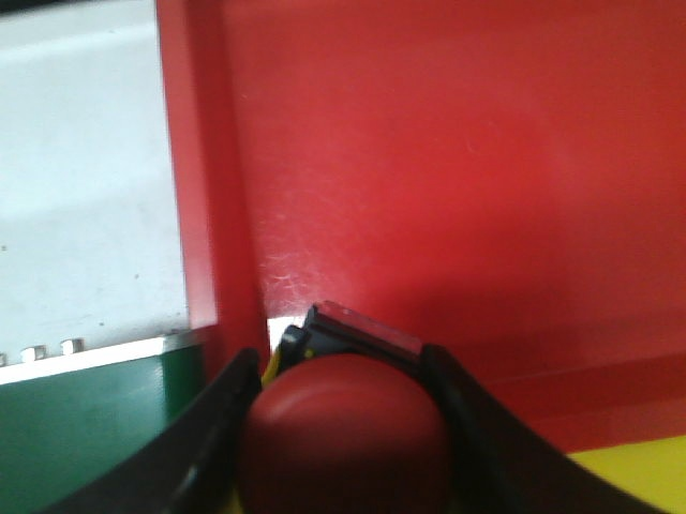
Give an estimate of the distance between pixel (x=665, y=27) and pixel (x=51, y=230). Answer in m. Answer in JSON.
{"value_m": 0.307}
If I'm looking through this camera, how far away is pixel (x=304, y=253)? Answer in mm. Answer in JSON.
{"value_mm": 245}
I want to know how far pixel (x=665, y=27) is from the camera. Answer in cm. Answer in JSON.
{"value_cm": 25.1}
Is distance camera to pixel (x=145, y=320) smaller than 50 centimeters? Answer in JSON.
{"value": true}
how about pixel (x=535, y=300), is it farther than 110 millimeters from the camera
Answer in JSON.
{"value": true}
